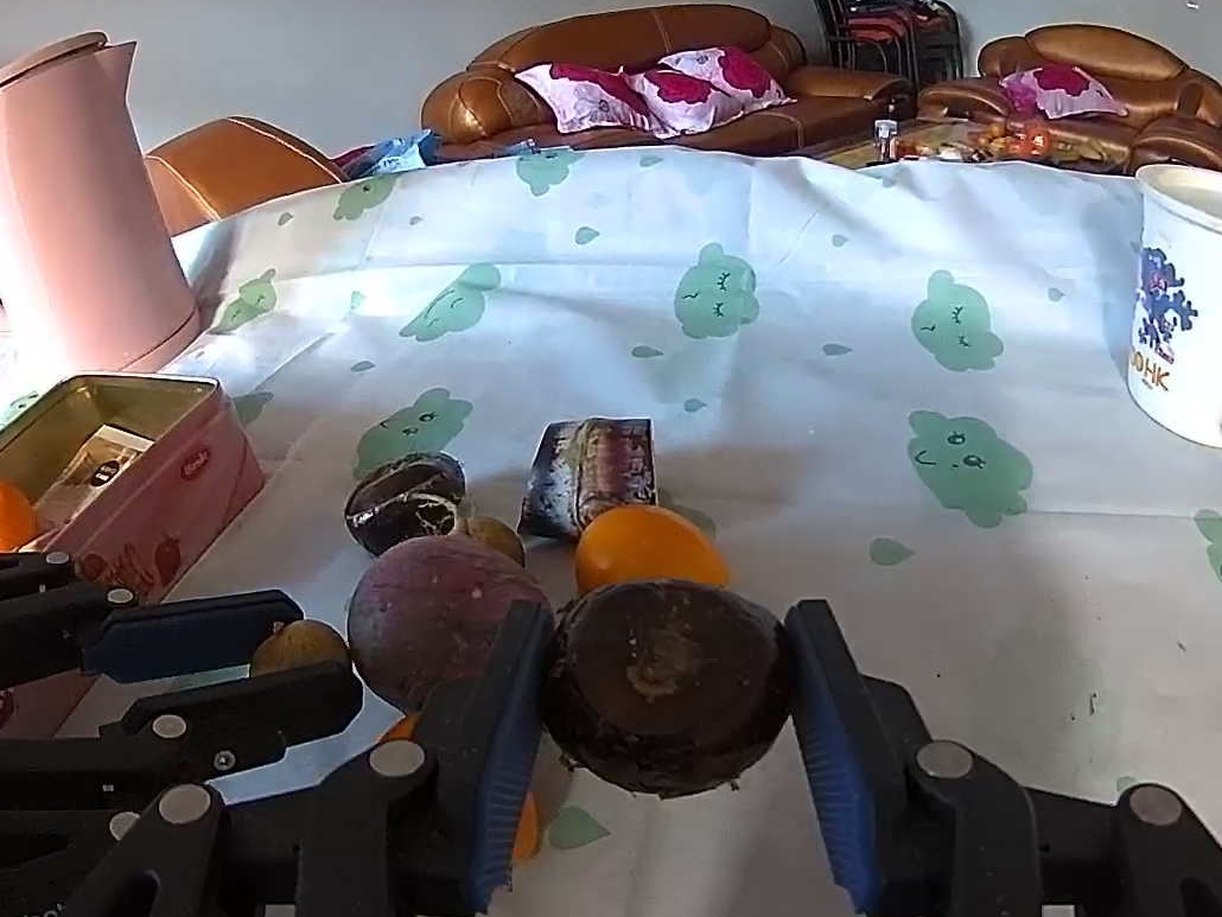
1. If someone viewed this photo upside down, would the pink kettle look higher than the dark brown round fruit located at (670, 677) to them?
no
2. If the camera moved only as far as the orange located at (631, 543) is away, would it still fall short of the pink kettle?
yes
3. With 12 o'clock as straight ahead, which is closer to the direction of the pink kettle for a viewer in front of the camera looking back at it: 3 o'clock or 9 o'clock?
3 o'clock
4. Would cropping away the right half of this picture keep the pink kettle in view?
yes
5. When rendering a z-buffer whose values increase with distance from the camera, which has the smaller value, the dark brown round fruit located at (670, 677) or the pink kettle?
the dark brown round fruit
